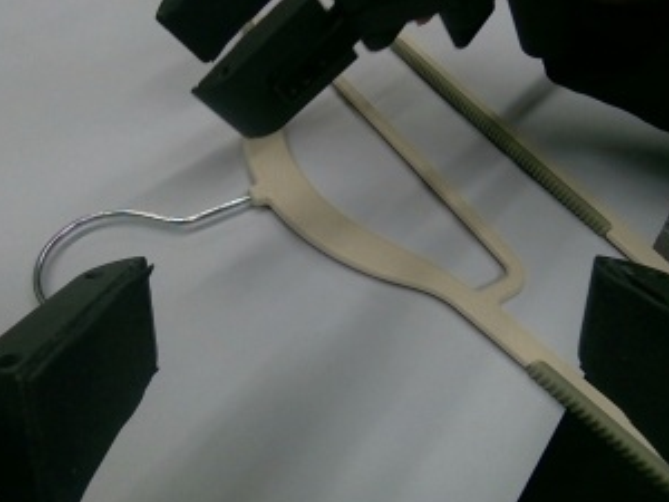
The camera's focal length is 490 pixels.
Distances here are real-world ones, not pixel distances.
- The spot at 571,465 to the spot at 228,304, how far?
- 113 millimeters
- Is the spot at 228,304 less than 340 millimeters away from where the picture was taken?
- yes
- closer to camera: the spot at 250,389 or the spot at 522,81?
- the spot at 250,389
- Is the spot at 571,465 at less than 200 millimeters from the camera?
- yes
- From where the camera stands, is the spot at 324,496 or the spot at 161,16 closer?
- the spot at 324,496
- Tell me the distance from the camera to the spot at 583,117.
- 249 millimeters
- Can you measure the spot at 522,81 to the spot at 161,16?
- 189 millimeters
